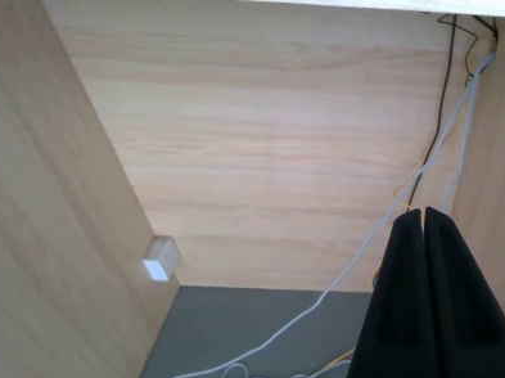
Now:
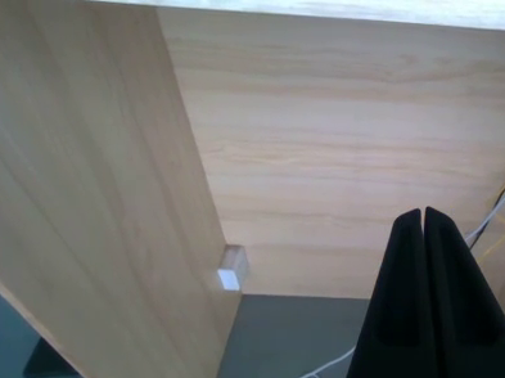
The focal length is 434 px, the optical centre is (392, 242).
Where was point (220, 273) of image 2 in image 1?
[146, 264]
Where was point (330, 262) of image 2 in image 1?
[261, 254]
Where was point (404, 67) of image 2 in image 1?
[296, 55]
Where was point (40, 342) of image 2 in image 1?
out of view
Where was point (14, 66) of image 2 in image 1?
out of view
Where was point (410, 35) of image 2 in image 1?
[297, 22]
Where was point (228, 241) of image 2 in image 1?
[155, 231]
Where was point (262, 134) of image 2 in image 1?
[170, 123]
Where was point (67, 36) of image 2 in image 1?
out of view
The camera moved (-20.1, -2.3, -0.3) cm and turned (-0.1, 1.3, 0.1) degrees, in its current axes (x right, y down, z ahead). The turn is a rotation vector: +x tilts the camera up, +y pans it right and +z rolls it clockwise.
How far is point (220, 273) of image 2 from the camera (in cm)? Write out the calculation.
Same point in image 1: (146, 264)
Lens distortion: small
With the camera's turn undone = (146, 264) rotated by (0.1, -1.3, -0.1) degrees = (133, 264)
Shift in x = 133 - 220 = -87 px
Pixels from centre = 133 - 392 = -259 px
Depth = (focal length × move right - pixels from centre × move ahead) / shift = (434 × (-20.1) - (-259) × (-0.3)) / (-87) = (-8723.4 - 77.7) / (-87) = -8801.1 / (-87) = 101.2 cm
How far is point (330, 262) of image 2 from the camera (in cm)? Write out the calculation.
Same point in image 1: (261, 254)
Lens distortion: small
With the camera's turn undone = (261, 254) rotated by (0.1, -1.3, -0.1) degrees = (250, 254)
Shift in x = 250 - 330 = -80 px
Pixels from centre = 250 - 392 = -142 px
Depth = (focal length × move right - pixels from centre × move ahead) / shift = (434 × (-20.1) - (-142) × (-0.3)) / (-80) = (-8723.4 - 42.6) / (-80) = -8766 / (-80) = 109.6 cm
